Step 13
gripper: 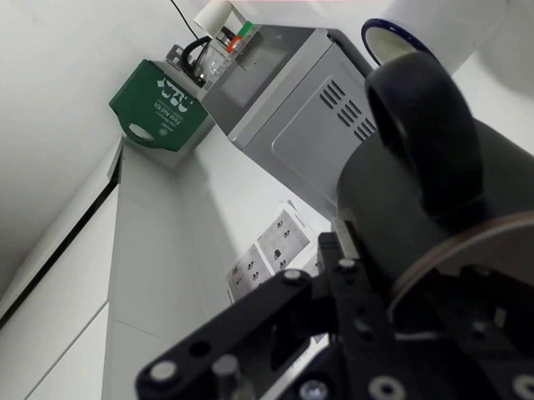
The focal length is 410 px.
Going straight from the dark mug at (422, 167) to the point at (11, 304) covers 51.9 in.
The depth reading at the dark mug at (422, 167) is 4.4 in.
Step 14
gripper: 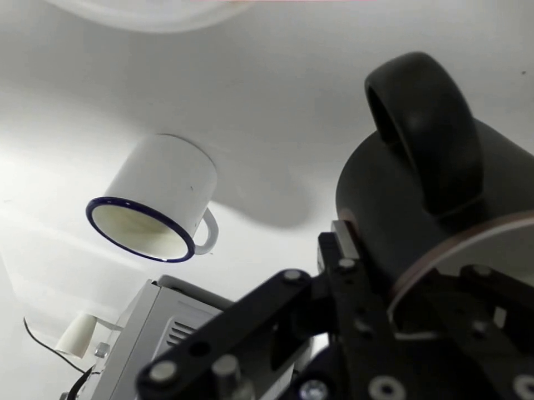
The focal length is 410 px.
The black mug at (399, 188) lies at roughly 5.3 in from the camera.
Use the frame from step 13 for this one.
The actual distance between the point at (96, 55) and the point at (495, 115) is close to 48.0 in.
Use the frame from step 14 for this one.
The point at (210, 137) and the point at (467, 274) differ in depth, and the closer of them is the point at (467, 274).
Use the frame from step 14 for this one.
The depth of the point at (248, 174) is 13.9 in.
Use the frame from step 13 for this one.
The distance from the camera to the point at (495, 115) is 18.0 in.
